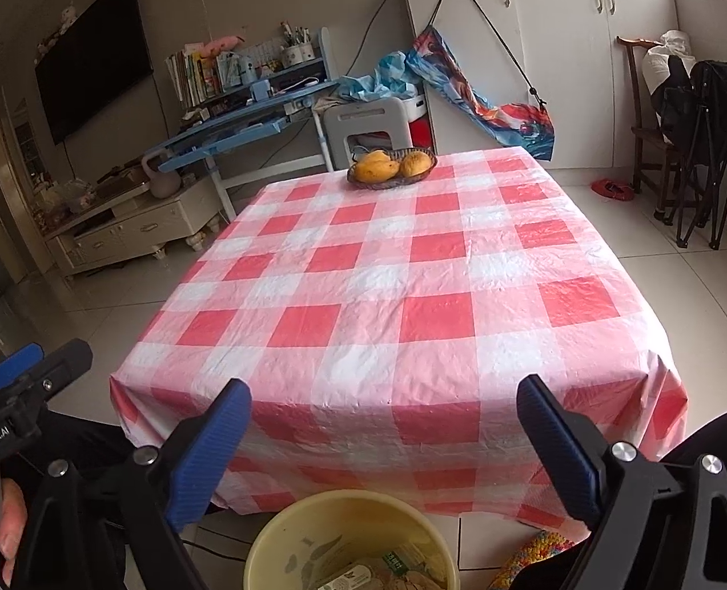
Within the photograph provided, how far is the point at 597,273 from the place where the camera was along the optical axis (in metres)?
0.243

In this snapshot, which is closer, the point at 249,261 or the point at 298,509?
the point at 298,509

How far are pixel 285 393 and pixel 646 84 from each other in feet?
5.138

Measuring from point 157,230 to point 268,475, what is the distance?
159.7 centimetres

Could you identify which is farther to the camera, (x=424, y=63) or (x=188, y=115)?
(x=188, y=115)

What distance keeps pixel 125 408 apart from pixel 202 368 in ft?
0.453

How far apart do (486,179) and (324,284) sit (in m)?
0.280

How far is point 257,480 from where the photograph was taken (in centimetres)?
36.6

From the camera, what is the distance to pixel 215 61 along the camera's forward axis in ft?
4.044

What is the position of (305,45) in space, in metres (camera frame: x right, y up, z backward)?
(-0.254, 1.022, -1.165)

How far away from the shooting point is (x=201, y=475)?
0.076 m

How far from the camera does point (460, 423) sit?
211 mm

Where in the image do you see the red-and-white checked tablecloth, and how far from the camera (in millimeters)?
(385, 281), 317 millimeters

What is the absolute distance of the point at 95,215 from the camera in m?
1.634

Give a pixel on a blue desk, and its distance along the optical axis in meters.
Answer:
(248, 121), 1.078 meters

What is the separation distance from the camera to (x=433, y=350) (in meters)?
0.234

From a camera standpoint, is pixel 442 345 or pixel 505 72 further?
pixel 505 72

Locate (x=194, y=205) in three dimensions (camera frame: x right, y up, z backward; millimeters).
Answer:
(-811, 419, -1501)

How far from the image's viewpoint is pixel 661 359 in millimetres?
164

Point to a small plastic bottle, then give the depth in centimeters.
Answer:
[348,583], 33.6 centimeters
